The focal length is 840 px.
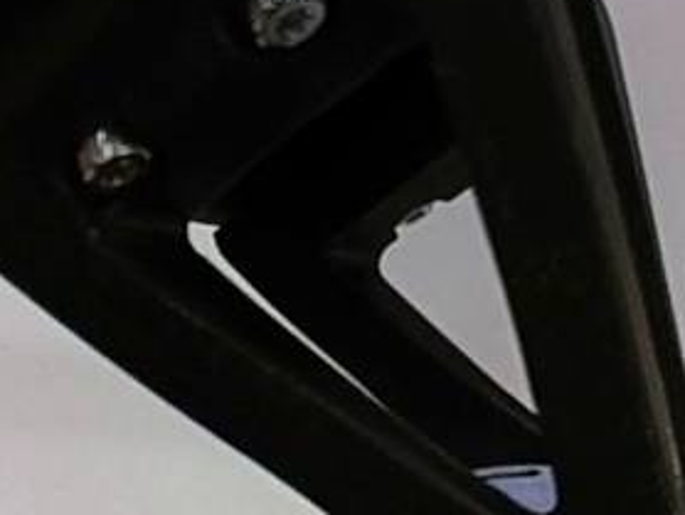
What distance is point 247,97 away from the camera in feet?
0.238

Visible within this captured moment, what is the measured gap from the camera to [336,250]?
11.7cm

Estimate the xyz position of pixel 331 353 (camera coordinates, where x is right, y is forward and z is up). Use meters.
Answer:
(-0.002, 0.114, -0.013)

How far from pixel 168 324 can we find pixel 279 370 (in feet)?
0.034

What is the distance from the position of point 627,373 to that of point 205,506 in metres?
0.499

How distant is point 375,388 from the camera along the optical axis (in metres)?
0.111

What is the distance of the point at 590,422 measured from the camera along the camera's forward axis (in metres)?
0.062

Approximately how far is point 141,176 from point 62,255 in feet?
0.033

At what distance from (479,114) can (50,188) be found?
3.8 centimetres

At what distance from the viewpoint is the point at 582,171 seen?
0.059 metres

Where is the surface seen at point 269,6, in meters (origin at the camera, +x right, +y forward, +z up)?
(-0.006, 0.066, 0.020)

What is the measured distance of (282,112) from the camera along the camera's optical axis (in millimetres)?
75

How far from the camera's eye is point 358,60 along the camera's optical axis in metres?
0.071

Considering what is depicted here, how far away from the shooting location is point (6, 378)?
53.4cm

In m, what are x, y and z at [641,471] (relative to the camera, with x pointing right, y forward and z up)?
(0.023, 0.062, -0.017)

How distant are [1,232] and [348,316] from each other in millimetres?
53

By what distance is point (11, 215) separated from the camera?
72 mm
